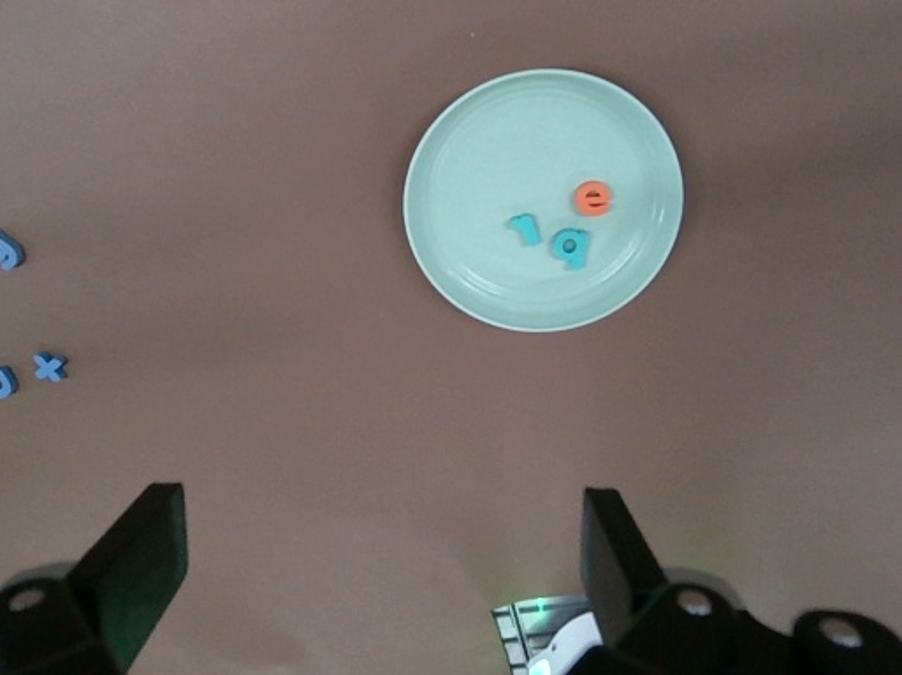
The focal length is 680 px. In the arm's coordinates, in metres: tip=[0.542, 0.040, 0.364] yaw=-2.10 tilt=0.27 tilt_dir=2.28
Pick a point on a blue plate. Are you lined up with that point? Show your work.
Blue plate: at (510, 152)
Where the gripper would land: (458, 161)
Gap right in the picture ≈ 0.038 m
Gap up in the picture ≈ 0.007 m
Picture right, in the arm's axes = (cos(yaw), sin(yaw)) = (cos(-2.10), sin(-2.10)) = (-0.505, -0.863)
Picture up, in the arm's axes = (-sin(yaw), cos(yaw)) = (0.863, -0.505)
Move = gap right × picture right + gap up × picture up = 0.038 × (-0.505, -0.863) + 0.007 × (0.863, -0.505) = (-0.013, -0.036) m
Target = tip + move = (0.542, 0.040) + (-0.013, -0.036) = (0.529, 0.004) m
Distance to move = √((-0.013)² + (-0.036)²) = 0.038 m
Lined up (within 0.02 m)? 0.038 ≥ 0.02, so no
